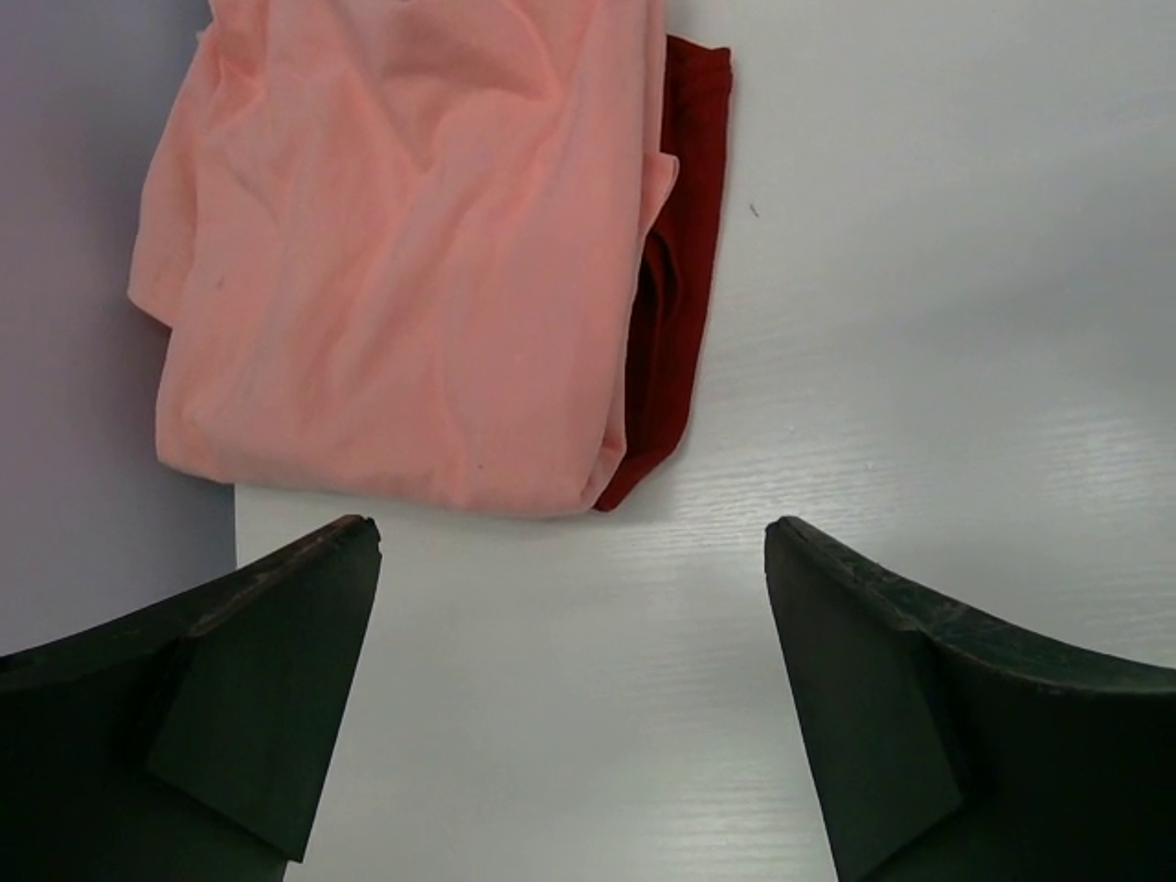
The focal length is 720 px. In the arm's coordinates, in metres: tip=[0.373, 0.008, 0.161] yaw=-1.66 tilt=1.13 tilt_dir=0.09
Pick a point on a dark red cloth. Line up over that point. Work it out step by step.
Dark red cloth: at (671, 302)
Spot straight below the gripper: (708, 562)
Offset right in the picture ≈ -0.006 m
Offset up in the picture ≈ 0.102 m
Picture right, in the arm's axes = (cos(yaw), sin(yaw)) = (cos(-1.66), sin(-1.66)) = (-0.089, -0.996)
Picture up, in the arm's axes = (-sin(yaw), cos(yaw)) = (0.996, -0.089)
Move = offset right × picture right + offset up × picture up = -0.006 × (-0.089, -0.996) + 0.102 × (0.996, -0.089) = (0.102, -0.003) m
New position = tip + move = (0.373, 0.008) + (0.102, -0.003) = (0.475, 0.005) m
Distance to move = √(0.102² + (-0.003)²) = 0.102 m
Lined up before the move (within 0.02 m)? 0.102 ≥ 0.02, so no
